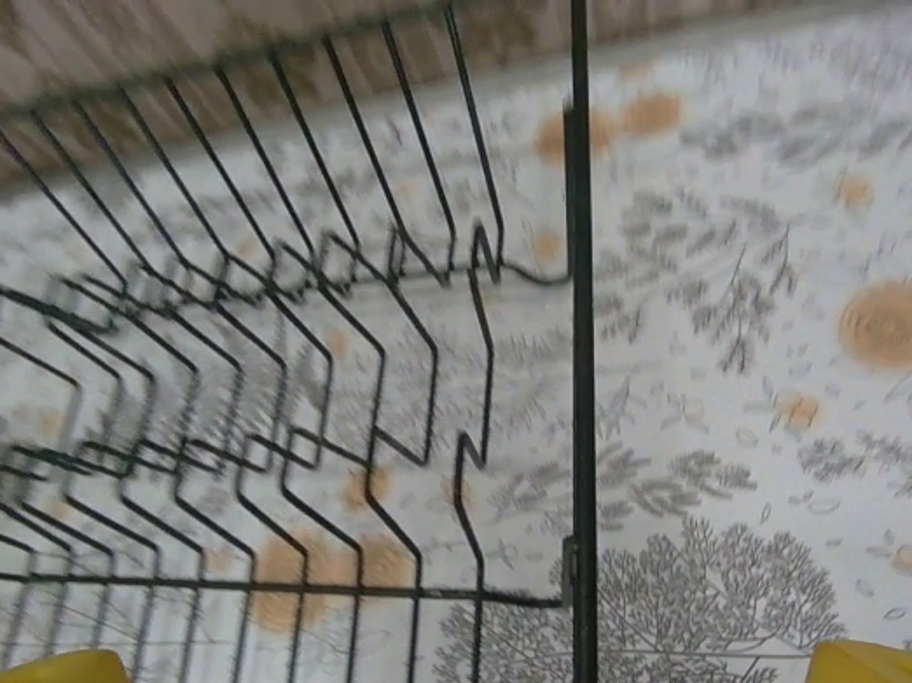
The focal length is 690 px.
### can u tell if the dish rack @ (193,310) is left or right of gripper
left

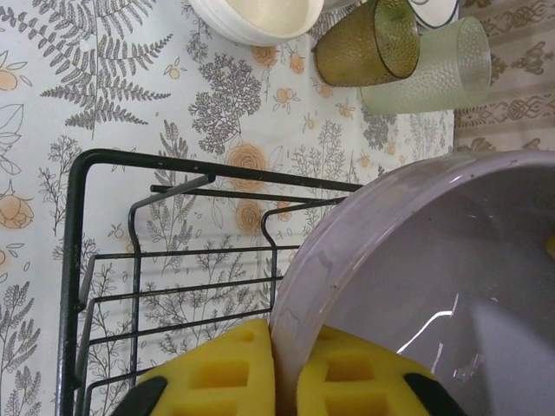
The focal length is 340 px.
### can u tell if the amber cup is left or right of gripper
right

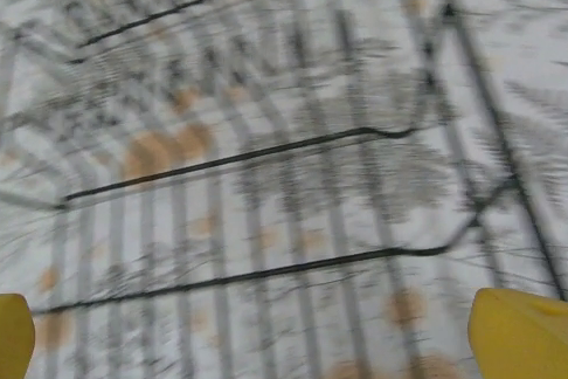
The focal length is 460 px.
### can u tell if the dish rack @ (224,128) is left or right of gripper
left

